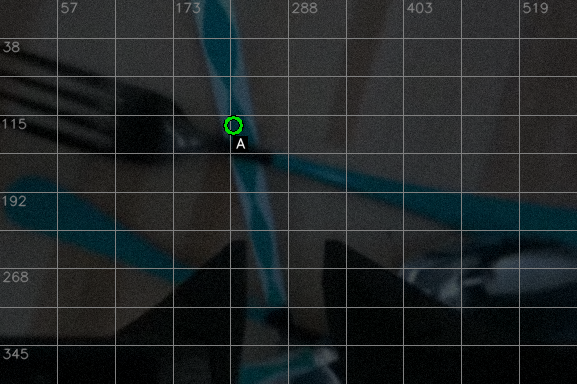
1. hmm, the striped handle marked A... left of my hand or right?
The answer is left.
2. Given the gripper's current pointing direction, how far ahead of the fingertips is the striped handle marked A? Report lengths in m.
Close to 0.036 metres.
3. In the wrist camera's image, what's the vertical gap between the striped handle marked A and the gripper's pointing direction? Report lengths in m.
You need 0.028 metres up.
